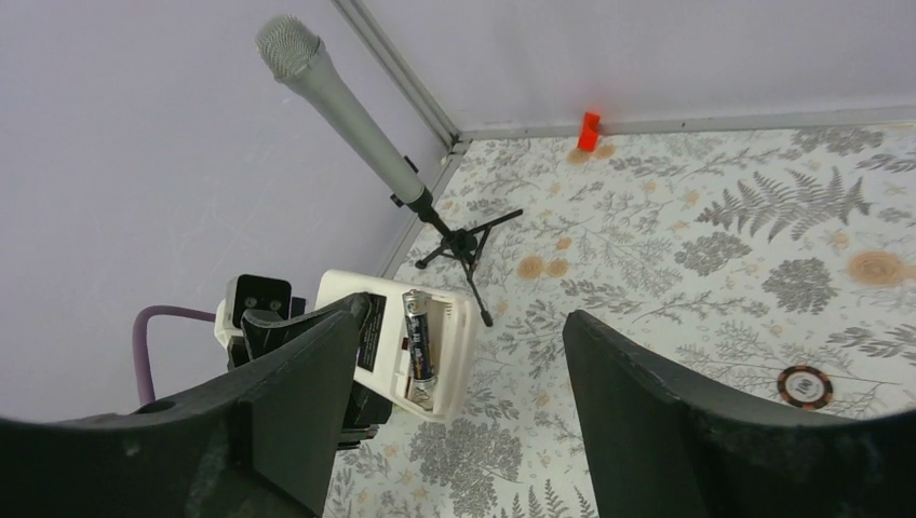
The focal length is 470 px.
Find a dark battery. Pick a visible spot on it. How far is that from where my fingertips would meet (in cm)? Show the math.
Where the fingertips would meet: pixel (459, 321), depth ~ 14.9 cm
Dark battery: pixel (415, 297), depth ~ 19.7 cm
Ahead = object depth - fingertip depth = 19.7 - 14.9 = 4.8 cm
Right of the fingertips ~ -1.9 cm
Down from the fingertips ~ -0.4 cm
Straight-line distance = sqrt(ahead**2 + right**2 + down**2) = sqrt(4.8**2 + (-1.9)**2 + (-0.4)**2) = 5.2 cm
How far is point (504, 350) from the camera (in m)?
0.588
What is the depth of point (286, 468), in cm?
9.4
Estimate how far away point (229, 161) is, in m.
0.656
